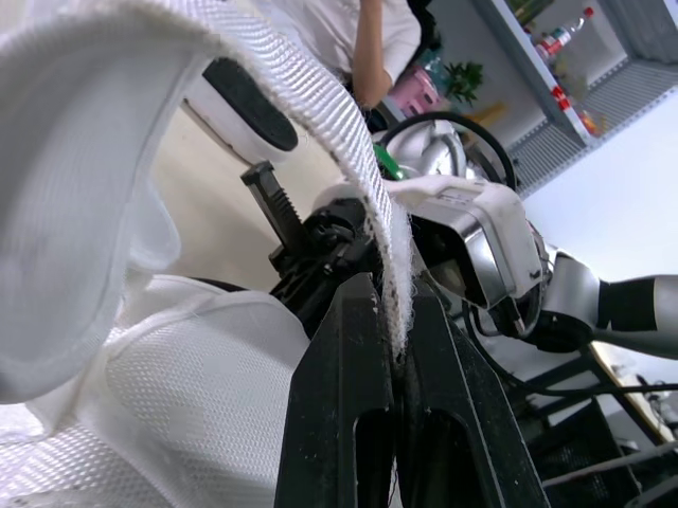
- which is deeper the white woven strap at column 275, row 95 or pixel column 197, row 109
- Pixel column 197, row 109
- hey which is further back, pixel column 509, row 210 or pixel column 586, row 432
- Pixel column 586, row 432
- Estimate how far from the lens pixel column 361, row 359 is. Measure in metres.
- 0.063 m
- Pixel column 658, row 303 is how far from the camera in metres?
- 0.290 m
- Is it pixel column 185, row 121 or pixel column 137, row 425 that's farther from the camera?
- Pixel column 185, row 121
